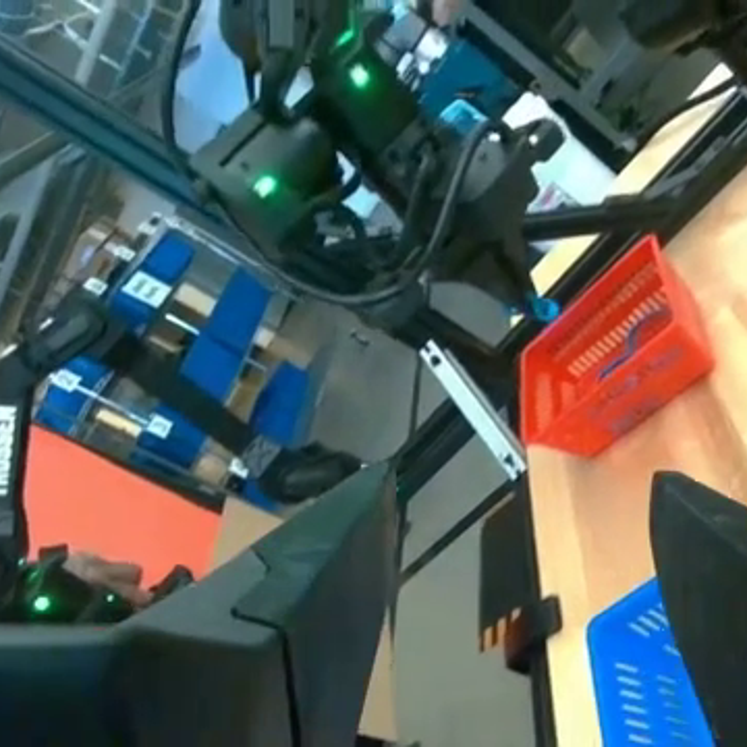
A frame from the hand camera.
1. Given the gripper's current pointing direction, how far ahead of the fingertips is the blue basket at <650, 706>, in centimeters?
Around 15.1 cm to go.
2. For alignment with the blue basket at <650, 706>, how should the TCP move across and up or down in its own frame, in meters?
It's 0.079 m right and 0.207 m down.
